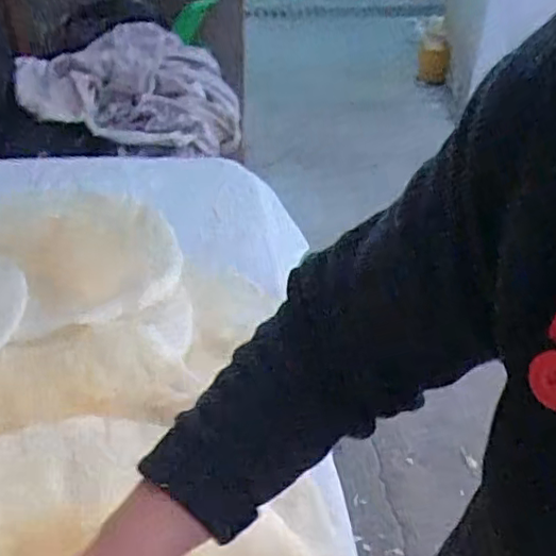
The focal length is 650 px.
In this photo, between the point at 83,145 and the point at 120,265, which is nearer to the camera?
the point at 120,265

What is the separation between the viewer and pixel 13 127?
1293 mm

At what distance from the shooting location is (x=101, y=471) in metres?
0.597

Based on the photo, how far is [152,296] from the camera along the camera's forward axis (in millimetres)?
807

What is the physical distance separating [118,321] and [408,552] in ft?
3.096

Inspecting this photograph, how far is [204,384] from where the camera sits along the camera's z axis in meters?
0.711

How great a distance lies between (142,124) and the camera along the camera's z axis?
140.1cm

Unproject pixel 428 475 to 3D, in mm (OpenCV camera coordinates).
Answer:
(346, 454, 1486)

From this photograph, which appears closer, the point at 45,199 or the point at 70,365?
the point at 70,365

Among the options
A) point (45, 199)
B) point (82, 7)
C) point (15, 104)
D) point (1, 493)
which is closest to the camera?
point (1, 493)

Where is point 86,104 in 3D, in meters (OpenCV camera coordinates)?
(-0.392, -0.355, 1.350)

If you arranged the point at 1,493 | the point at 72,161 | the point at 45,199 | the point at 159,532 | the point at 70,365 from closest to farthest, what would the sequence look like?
the point at 159,532 → the point at 1,493 → the point at 70,365 → the point at 45,199 → the point at 72,161

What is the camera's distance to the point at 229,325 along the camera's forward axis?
30.54 inches

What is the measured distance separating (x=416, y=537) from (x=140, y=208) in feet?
3.071

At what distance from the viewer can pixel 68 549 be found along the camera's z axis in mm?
555

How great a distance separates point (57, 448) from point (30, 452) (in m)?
0.024

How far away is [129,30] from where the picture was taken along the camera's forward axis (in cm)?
161.1

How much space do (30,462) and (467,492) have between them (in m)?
1.182

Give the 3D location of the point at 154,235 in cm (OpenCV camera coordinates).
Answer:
(-18.3, -6.3, 97.2)

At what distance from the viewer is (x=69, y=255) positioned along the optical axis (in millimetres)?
944

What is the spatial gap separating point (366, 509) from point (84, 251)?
35.23 inches

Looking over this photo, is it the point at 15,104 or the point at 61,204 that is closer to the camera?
the point at 61,204

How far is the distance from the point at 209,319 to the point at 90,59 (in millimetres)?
869
